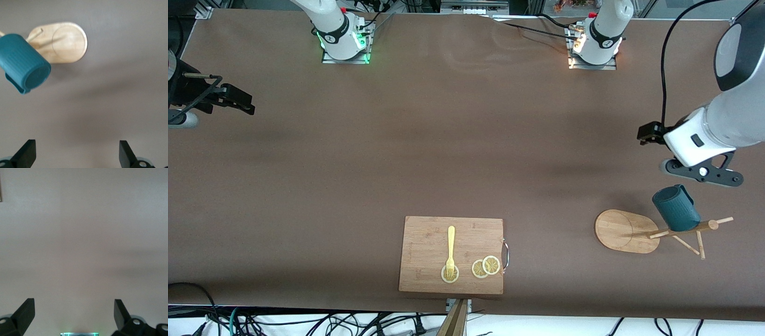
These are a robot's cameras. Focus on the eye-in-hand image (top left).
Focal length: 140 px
Question: How far forward is the cup at (x=20, y=63), measured from the fingertips along where the gripper points? [cm] A rough figure will do. Number only.
Answer: 11

Question: How far should you strafe to line up with the cup at (x=20, y=63)? [cm] A rough figure will do. Number only. Positive means right.
Answer: -12

Question: Determine, in the wrist camera frame, whether the TCP must shift up or down to point straight at the cup at (x=20, y=63).
Answer: up

